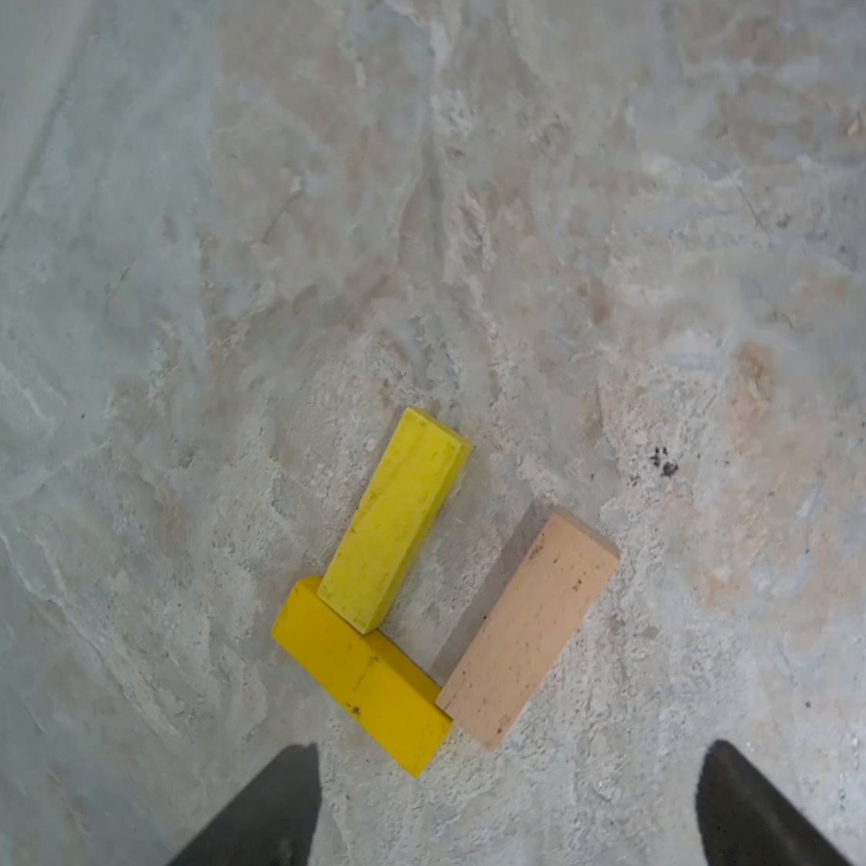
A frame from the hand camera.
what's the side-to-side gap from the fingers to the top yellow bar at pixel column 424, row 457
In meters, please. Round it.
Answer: 0.03 meters to the left
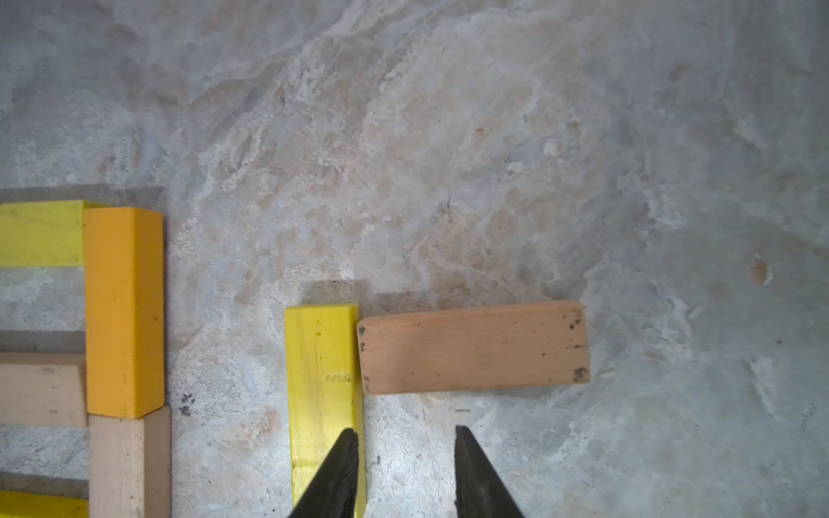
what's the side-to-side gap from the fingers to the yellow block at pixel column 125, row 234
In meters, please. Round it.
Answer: 0.13 meters to the left
